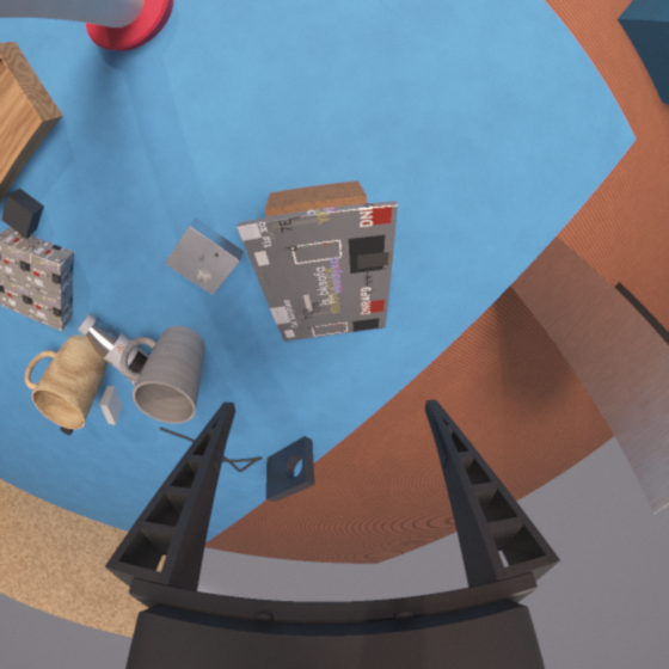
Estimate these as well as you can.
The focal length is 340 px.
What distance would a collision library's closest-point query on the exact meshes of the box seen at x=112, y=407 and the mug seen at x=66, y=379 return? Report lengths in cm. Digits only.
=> 3.1
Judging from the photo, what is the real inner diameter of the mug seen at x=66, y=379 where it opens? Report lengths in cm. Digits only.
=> 8.7
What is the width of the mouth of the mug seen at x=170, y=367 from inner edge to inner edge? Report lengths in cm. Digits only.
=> 7.5
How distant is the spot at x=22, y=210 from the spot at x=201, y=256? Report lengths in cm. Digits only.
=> 24.7
